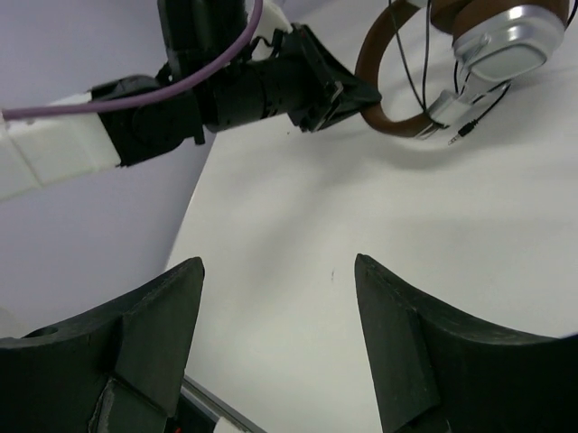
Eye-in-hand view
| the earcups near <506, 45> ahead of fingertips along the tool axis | 18.0 centimeters |
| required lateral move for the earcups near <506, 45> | Right |
